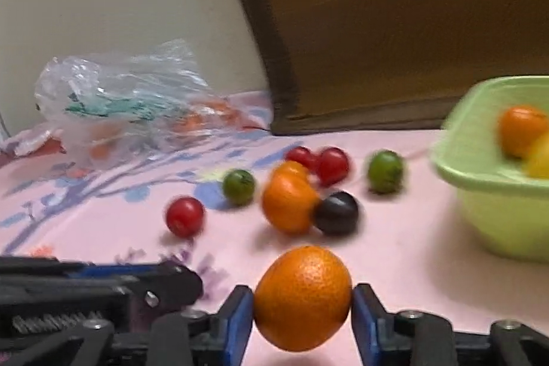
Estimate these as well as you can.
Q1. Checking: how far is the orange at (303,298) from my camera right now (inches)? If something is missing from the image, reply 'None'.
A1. about 5.3 in

